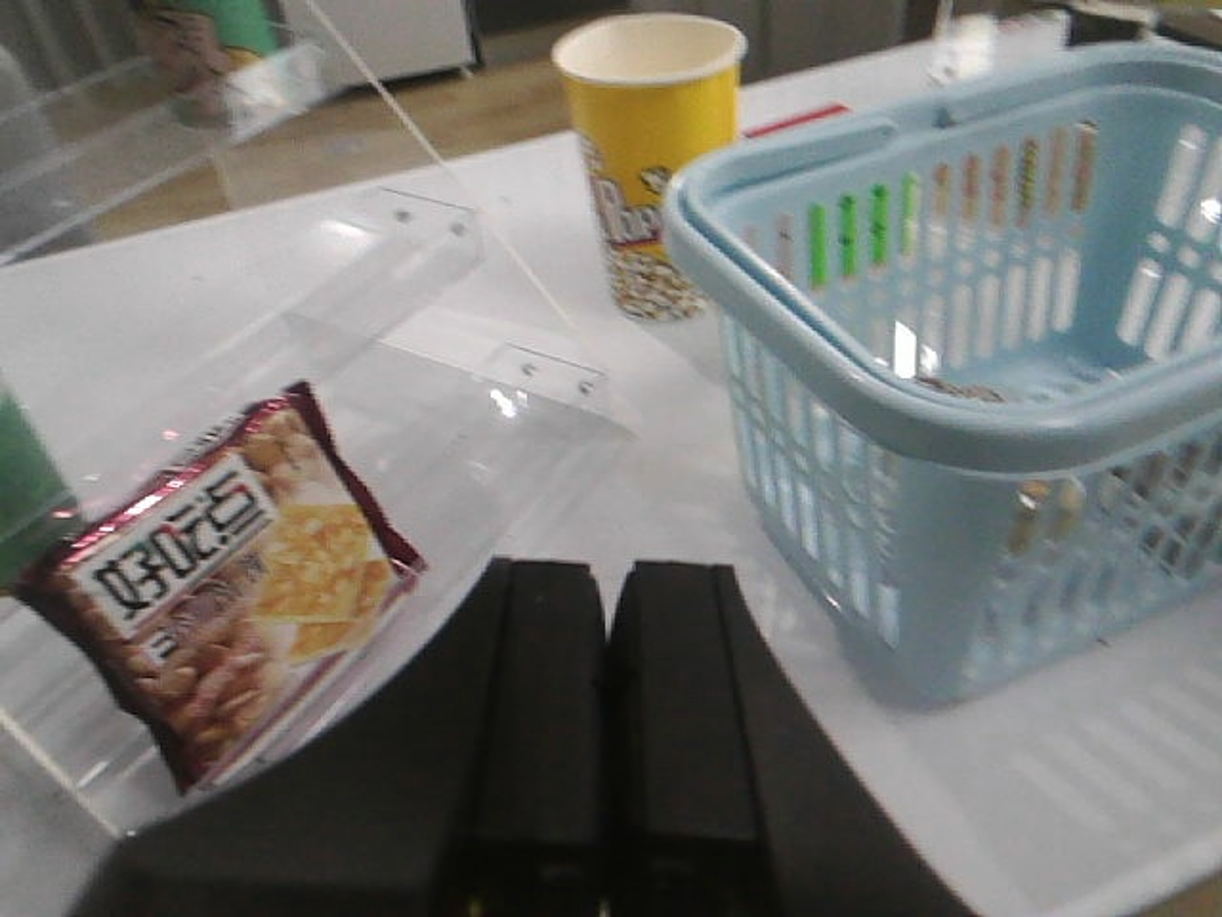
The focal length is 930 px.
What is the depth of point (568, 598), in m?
0.105
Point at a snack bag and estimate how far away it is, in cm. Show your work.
Pixel: (222, 593)
Endpoints: (153, 479), (321, 680)
Apparent size = √((321 - 153)² + (680 - 479)²) = 262 px
Actual size ≈ 12.0 cm
Depth = focal length × actual size / apparent size = 930 × 12.0 / 262 = 42.6 cm
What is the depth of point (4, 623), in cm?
51.0
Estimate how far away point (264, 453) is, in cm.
41.3
